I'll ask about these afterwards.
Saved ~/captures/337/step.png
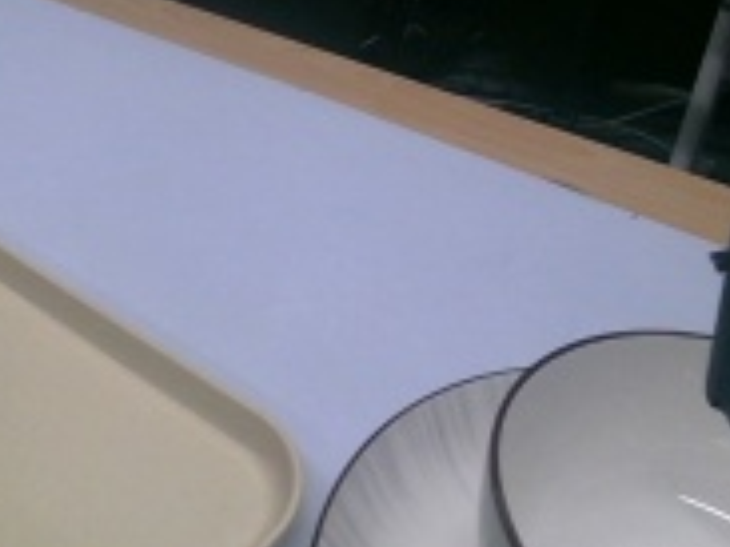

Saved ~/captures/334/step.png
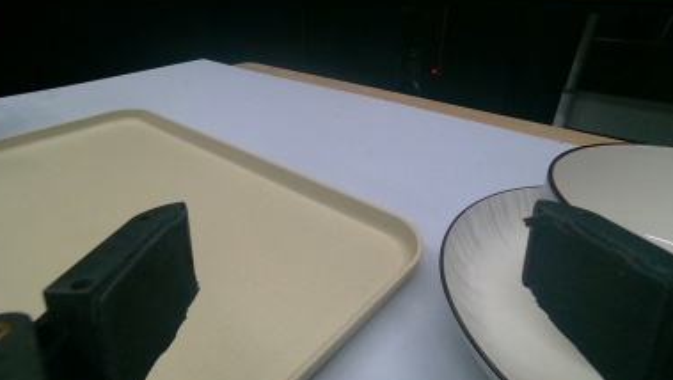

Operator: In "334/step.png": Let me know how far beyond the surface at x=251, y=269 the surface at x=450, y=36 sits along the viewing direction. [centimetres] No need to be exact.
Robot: Compared with the surface at x=251, y=269, the surface at x=450, y=36 is farther from the lens by 153cm.
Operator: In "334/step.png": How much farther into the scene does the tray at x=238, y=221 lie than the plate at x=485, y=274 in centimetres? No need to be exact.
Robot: The depth of the tray at x=238, y=221 exceeds that of the plate at x=485, y=274 by 5cm.
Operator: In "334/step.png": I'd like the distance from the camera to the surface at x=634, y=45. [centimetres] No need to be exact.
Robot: The surface at x=634, y=45 lies at roughly 132cm from the camera.
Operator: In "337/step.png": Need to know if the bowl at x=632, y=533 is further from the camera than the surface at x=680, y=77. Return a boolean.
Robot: False
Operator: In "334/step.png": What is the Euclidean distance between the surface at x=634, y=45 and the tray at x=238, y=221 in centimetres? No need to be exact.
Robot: A straight line from the surface at x=634, y=45 to the tray at x=238, y=221 would be 158cm long.
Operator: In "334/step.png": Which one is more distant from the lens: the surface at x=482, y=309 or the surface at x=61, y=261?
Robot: Between the surface at x=482, y=309 and the surface at x=61, y=261, the object deeper in the scene is the surface at x=61, y=261.
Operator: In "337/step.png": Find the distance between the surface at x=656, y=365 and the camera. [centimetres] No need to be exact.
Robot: The distance from the camera to the surface at x=656, y=365 comes out to 24cm.
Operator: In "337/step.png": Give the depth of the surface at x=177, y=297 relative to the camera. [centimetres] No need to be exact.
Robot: Looking through the camera, the surface at x=177, y=297 is about 34cm away.
